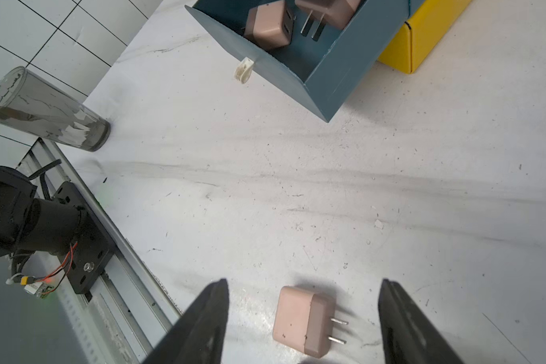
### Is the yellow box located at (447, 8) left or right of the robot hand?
right

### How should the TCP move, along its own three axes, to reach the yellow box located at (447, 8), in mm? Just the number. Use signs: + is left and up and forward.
-149, 81, 247

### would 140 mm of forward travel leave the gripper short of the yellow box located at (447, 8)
Yes.

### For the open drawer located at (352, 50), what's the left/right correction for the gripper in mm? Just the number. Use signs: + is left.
-35

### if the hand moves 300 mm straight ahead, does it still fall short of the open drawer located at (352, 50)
No.

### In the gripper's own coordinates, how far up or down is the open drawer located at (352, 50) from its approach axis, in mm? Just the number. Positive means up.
57

